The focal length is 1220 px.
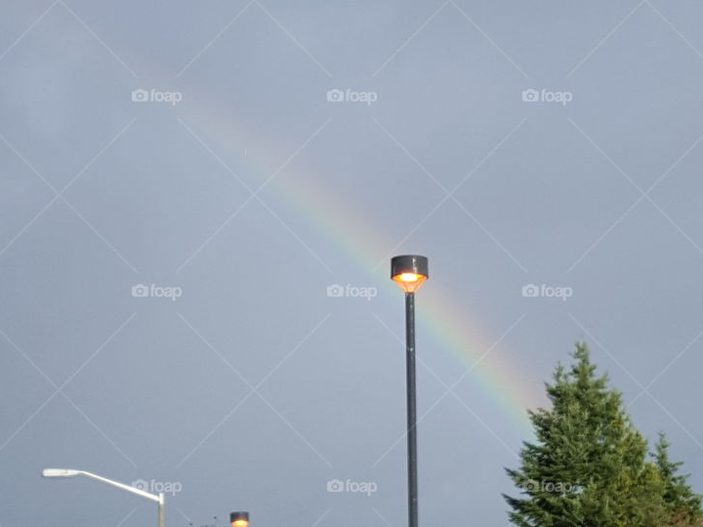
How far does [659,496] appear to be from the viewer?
4988 centimetres

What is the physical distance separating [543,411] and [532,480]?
2.74m

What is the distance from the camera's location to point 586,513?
4630 cm

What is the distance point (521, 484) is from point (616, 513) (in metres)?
3.72

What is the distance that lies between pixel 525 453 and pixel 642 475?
696 centimetres

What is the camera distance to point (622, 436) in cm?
4970

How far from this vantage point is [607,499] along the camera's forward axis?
46.4 m

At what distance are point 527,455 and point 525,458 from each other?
0.14 meters

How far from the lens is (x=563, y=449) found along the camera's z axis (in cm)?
4713

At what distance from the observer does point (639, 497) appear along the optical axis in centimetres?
4918

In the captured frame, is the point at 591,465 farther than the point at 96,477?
Yes

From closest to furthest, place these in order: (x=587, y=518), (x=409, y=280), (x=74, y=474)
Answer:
(x=409, y=280)
(x=74, y=474)
(x=587, y=518)

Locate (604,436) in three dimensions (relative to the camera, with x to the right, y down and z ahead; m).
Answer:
(10.04, 6.87, 48.56)

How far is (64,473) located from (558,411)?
23408mm

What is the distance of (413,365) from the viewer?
49.4 ft

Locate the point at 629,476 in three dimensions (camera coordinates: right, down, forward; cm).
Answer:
(1121, 861, 4949)

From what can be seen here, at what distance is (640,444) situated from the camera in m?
52.0

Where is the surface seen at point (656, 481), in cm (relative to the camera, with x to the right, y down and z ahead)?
(1276, 913, 5129)

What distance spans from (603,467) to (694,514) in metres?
10.7

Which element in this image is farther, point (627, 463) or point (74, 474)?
point (627, 463)

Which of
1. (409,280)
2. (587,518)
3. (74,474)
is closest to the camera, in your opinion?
(409,280)

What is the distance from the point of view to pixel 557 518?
47.0 meters
